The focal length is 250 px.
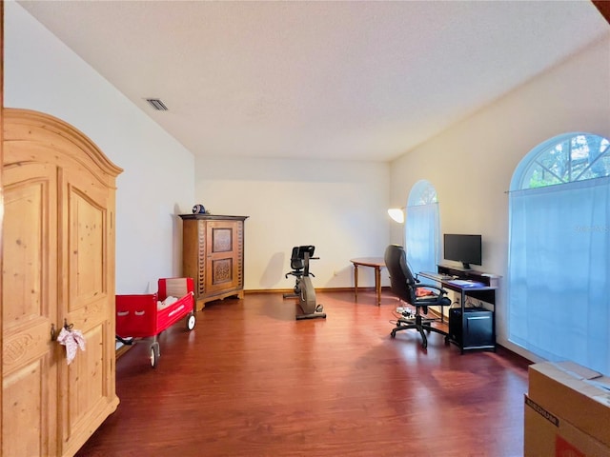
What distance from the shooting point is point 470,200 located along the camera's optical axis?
3.35m

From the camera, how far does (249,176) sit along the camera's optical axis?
5.36m

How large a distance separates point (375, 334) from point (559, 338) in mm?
1761

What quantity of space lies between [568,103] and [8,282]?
406cm

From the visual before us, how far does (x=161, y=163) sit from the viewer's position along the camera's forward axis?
12.3ft

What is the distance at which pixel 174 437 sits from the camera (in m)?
1.69

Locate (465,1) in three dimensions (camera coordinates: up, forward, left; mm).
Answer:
(1445, 1611, -1021)

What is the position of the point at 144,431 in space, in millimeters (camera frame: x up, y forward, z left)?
(-1396, 1739, 1102)

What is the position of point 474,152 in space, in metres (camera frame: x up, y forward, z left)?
(0.98, 3.27, -2.18)

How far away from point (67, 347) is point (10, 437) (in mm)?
383

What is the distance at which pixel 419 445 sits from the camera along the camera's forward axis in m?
1.64

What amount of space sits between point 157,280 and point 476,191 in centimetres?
443

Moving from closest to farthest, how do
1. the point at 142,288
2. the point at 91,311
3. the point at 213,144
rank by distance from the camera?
the point at 91,311
the point at 142,288
the point at 213,144

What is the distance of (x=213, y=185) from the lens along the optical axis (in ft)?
17.2

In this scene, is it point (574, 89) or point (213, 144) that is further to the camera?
point (213, 144)

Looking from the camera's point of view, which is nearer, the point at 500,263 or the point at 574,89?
the point at 574,89

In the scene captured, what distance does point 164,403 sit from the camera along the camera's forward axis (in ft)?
6.61

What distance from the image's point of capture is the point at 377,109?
312cm

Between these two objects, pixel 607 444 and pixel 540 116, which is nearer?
pixel 607 444

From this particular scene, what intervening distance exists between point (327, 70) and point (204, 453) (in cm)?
307

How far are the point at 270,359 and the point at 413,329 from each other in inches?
80.3

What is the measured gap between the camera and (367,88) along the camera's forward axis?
2.62m

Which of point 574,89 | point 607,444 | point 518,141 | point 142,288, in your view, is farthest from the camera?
point 142,288
